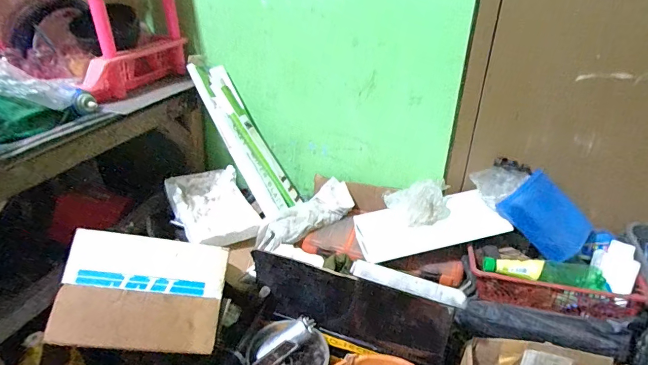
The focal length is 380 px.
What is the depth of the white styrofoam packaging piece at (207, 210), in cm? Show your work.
Opposite edges: (202, 172), (227, 245)
Actual size: about 20.9 cm
Apparent size = sqrt((227 - 202)^2 + (245 - 172)^2) = 77 px
Distance from the camera = focal length * actual size / apparent size = 380 * 20.9 / 77 = 103.1 cm
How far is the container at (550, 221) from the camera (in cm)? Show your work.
Opposite edges: (516, 188), (580, 251)
Actual size: about 20.1 cm
Apparent size = sqrt((580 - 516)^2 + (251 - 188)^2) = 90 px
Distance from the camera = focal length * actual size / apparent size = 380 * 20.1 / 90 = 84.9 cm
